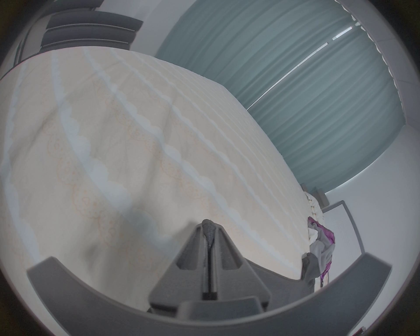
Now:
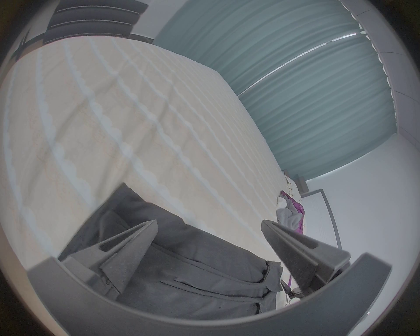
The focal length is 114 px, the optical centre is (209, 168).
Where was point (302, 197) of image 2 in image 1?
[323, 212]
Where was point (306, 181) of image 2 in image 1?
[326, 193]
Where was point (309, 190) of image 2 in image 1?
[330, 203]
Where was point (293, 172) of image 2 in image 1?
[310, 185]
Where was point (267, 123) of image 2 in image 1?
[280, 137]
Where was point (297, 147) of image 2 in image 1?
[314, 159]
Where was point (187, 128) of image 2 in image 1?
[204, 193]
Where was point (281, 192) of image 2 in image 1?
[309, 219]
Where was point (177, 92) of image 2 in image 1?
[179, 115]
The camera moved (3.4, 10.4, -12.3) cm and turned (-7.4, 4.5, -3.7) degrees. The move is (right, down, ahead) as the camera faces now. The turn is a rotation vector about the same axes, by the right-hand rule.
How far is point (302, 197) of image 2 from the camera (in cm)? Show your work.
In image 1: (323, 212)
Lens distortion: too large to triangulate
Depth by eye ≈ 140.1 cm
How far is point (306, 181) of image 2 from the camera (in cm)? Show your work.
In image 1: (326, 193)
Lens distortion: too large to triangulate
Depth by eye ≈ 157.1 cm
